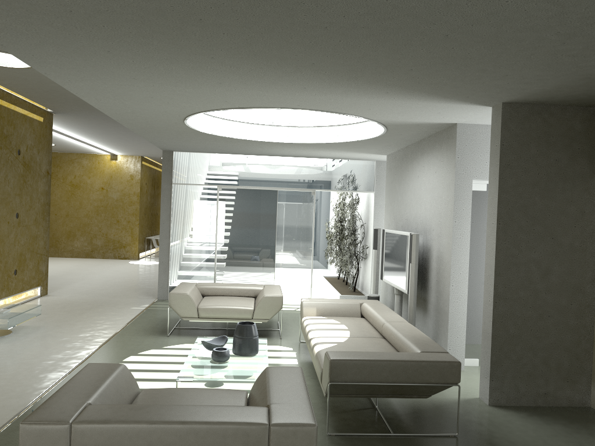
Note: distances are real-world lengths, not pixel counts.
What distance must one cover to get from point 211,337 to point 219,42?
143 inches

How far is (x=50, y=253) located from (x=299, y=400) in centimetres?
1527

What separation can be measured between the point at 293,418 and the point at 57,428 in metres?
1.17

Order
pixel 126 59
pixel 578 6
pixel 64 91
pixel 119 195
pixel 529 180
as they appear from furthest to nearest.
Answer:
pixel 119 195 > pixel 64 91 > pixel 529 180 > pixel 126 59 > pixel 578 6

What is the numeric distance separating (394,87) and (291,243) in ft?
18.2

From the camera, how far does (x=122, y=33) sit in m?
3.13

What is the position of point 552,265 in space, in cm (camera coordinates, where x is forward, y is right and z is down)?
(462, 229, 38)

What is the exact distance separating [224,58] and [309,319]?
11.2ft

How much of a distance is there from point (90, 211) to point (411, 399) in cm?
1388

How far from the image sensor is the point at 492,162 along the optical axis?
4.70 metres

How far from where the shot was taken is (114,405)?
9.07 feet

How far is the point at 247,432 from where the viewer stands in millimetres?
2595

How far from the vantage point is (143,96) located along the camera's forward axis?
192 inches

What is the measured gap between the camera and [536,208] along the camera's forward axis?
15.1ft

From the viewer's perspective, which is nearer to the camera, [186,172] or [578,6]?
[578,6]

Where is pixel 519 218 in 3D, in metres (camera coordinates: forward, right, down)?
(4.59, 1.97, -0.04)

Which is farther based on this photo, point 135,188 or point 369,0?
point 135,188

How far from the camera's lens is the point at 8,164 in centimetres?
780

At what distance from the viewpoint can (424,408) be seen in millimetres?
4468

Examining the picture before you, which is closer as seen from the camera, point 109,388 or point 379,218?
point 109,388

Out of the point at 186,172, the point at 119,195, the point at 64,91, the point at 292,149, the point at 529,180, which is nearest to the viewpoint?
the point at 529,180

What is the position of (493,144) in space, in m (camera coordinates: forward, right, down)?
(4.70, 1.78, -0.72)

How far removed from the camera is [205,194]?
935 centimetres
